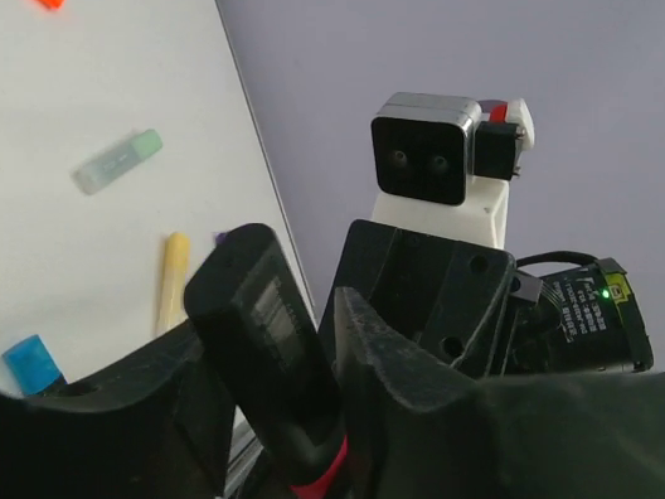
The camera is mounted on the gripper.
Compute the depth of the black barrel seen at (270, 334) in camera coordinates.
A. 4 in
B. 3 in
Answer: A
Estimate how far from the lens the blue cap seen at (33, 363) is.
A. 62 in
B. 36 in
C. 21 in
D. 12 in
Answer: D
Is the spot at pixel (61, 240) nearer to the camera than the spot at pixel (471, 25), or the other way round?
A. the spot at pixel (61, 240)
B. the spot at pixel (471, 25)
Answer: A
